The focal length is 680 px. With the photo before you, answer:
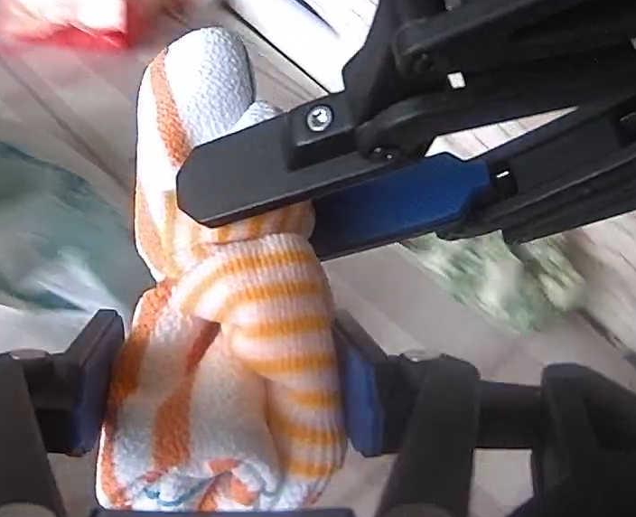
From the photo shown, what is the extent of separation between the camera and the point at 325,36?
0.510 meters

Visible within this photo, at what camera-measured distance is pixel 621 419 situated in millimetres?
86

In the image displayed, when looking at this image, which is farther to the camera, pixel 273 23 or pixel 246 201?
pixel 273 23

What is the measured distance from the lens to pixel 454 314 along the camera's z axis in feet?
1.183

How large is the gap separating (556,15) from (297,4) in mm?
476

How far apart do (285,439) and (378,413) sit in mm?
28

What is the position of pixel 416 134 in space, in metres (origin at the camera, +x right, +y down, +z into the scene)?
(0.018, -0.022, 0.122)

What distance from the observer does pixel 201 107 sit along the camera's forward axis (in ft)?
0.526

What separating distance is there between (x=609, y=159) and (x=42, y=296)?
206 mm

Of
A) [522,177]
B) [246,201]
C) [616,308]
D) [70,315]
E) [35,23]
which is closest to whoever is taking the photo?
[246,201]

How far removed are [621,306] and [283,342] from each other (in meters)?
0.291

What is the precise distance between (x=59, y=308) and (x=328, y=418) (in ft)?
0.505

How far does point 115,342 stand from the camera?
0.132m

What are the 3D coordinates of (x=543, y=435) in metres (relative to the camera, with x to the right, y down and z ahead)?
(0.032, 0.026, 0.091)

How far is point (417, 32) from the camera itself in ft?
0.330

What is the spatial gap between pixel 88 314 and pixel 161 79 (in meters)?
0.113

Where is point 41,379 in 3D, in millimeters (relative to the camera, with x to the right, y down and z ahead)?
(-45, 21, 105)

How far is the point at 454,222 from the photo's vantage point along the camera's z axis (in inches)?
6.85

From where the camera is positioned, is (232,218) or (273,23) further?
(273,23)

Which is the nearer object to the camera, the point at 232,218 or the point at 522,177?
the point at 232,218

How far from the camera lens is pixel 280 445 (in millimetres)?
128

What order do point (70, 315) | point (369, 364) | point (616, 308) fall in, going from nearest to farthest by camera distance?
point (369, 364)
point (70, 315)
point (616, 308)

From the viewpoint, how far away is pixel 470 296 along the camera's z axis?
34.7 centimetres
